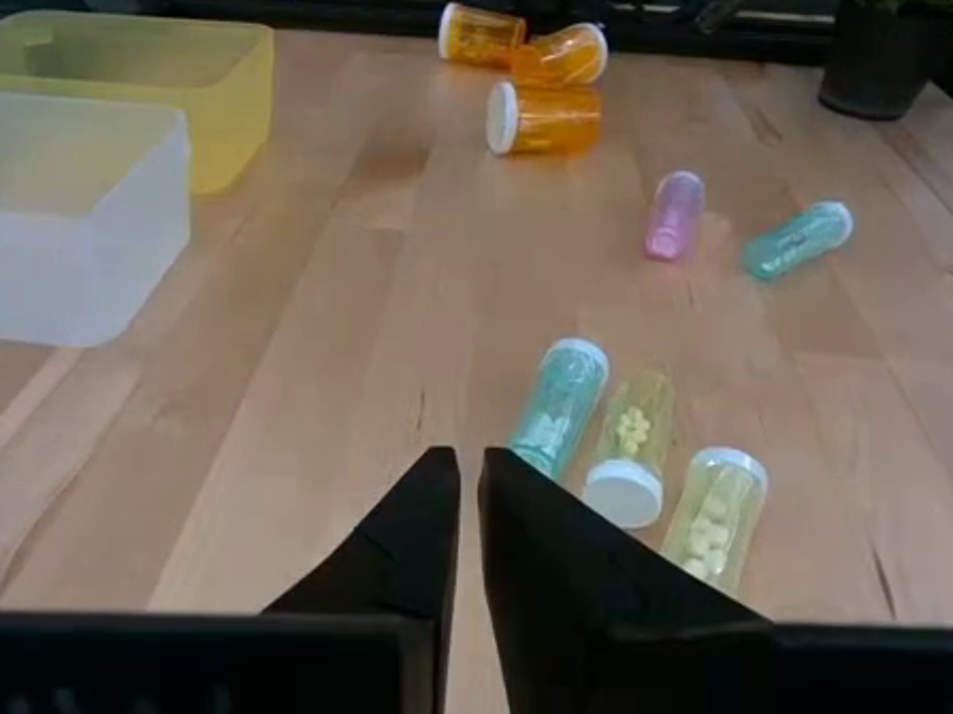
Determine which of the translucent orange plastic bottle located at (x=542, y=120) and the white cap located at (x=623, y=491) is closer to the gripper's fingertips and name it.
the white cap
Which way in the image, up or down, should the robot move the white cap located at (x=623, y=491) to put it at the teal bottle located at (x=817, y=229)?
up
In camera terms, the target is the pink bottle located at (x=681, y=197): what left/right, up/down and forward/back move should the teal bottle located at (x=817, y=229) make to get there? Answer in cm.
left 6.7cm, then up 2.2cm, then forward 2.1cm
